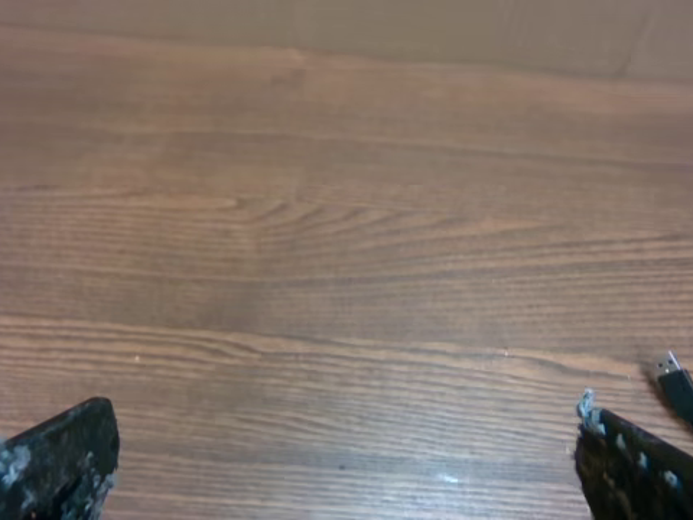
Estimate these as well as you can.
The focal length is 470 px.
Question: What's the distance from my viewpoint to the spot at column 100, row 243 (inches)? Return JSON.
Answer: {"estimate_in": 14}

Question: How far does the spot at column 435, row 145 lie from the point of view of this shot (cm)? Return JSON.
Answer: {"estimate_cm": 44}

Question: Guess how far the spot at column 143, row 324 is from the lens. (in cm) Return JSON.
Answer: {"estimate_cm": 31}

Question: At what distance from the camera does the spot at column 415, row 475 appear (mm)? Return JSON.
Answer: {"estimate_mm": 254}

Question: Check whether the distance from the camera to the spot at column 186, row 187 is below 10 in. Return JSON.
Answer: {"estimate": false}

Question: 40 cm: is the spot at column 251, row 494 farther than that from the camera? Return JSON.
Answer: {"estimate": false}

